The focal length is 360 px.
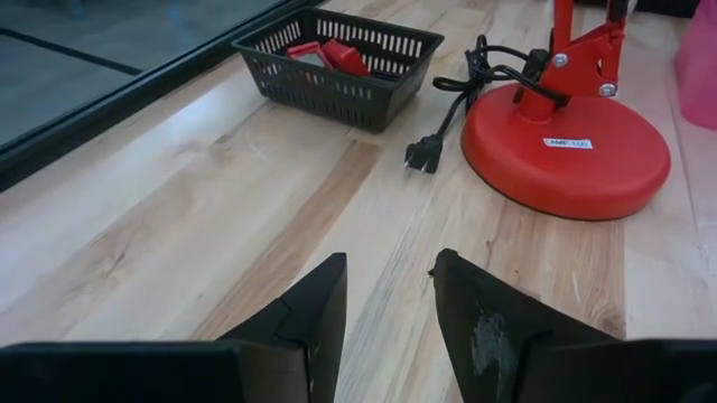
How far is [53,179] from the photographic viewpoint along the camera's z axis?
0.270 metres

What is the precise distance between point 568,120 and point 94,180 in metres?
0.367

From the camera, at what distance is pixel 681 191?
269 mm

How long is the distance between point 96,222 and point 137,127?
0.364 ft

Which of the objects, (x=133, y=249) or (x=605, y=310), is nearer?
(x=605, y=310)

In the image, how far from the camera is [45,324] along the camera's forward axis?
0.196m

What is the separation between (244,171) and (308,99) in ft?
0.293

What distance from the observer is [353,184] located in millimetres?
270

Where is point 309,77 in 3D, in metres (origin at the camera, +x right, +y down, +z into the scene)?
(-0.042, -0.104, 0.297)

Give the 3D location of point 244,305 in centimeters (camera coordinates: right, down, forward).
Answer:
(-6.6, 5.7, 20.4)

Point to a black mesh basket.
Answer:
(337,94)

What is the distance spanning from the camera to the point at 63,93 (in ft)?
6.720

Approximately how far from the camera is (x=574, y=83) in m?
0.254

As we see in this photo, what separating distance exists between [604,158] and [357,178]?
176 mm

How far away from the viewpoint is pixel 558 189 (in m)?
0.241

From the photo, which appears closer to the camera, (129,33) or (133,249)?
(133,249)

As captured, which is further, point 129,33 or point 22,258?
point 129,33

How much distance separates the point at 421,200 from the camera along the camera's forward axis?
0.260 meters
